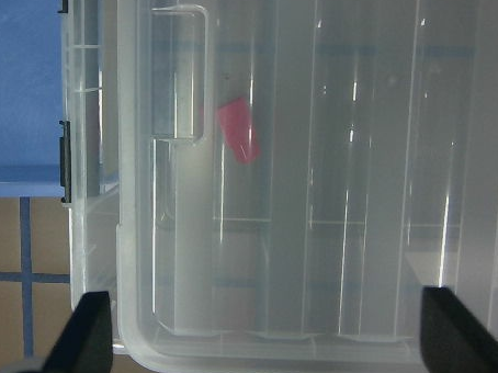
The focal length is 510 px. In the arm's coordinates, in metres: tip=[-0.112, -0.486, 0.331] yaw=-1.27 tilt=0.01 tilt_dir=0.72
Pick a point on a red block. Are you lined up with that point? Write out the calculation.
Red block: at (246, 150)
Spot straight below the gripper: (241, 143)
Gap right in the image ≈ -0.002 m
Gap up in the image ≈ 0.032 m
Image right, in the arm's axes = (cos(yaw), sin(yaw)) = (cos(-1.27), sin(-1.27)) = (0.296, -0.955)
Image up, in the arm's axes = (-sin(yaw), cos(yaw)) = (0.955, 0.296)
Move = gap right × image right + gap up × image up = -0.002 × (0.296, -0.955) + 0.032 × (0.955, 0.296) = (0.030, 0.011) m
Goal = tip + move = (-0.112, -0.486) + (0.030, 0.011) = (-0.082, -0.475) m
Length of the move = √(0.030² + 0.011²) = 0.032 m
Lined up (within 0.02 m)? 0.032 ≥ 0.02, so no
